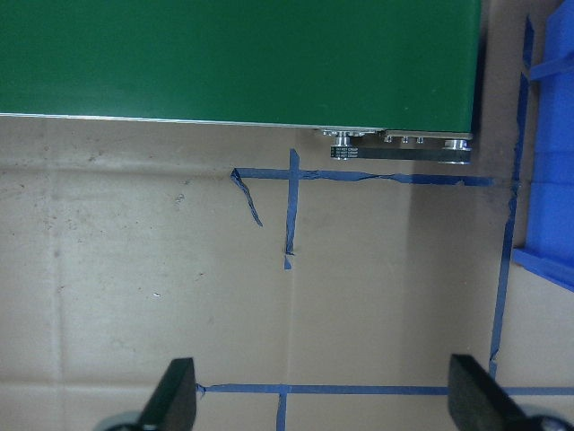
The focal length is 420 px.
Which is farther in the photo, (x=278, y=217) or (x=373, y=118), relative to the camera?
(x=278, y=217)

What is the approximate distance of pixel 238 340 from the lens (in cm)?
46.0

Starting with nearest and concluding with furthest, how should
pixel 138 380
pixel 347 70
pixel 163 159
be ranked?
pixel 347 70 → pixel 163 159 → pixel 138 380

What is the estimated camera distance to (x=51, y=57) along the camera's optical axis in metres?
0.34

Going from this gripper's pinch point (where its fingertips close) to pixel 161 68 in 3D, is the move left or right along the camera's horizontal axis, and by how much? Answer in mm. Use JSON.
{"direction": "left", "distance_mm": 118}

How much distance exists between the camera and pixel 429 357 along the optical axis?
1.546 feet

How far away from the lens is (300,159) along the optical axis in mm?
435

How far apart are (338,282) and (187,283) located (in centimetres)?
16.3

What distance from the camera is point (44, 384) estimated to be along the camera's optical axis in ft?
1.50

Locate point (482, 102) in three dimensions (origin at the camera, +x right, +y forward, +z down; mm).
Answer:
(202, 434, -117)

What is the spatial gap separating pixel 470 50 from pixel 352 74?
4.13 inches

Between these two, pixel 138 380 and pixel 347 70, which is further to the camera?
pixel 138 380

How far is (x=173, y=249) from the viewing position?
443 millimetres

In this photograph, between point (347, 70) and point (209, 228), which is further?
point (209, 228)

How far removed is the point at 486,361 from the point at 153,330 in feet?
1.23

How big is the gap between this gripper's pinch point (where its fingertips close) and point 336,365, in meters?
0.33

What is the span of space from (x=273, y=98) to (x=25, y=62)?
209 mm

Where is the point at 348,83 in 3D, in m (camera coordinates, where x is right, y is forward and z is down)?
(0.051, 0.357, -0.113)

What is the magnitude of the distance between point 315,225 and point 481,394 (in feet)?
1.08

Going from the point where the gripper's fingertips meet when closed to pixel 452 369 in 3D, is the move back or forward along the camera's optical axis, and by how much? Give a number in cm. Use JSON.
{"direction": "back", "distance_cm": 2.0}

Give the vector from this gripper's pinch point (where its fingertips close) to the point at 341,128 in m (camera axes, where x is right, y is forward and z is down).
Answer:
(0.034, 0.202, -0.133)

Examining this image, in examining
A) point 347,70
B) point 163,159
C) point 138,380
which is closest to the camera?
point 347,70

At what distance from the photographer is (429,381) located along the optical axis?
0.47 meters

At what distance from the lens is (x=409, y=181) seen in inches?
17.44

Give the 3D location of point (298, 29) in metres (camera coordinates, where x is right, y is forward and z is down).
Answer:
(0.008, 0.350, -0.156)

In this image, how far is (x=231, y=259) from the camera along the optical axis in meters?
0.45

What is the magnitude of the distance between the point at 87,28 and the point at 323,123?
21.1 centimetres
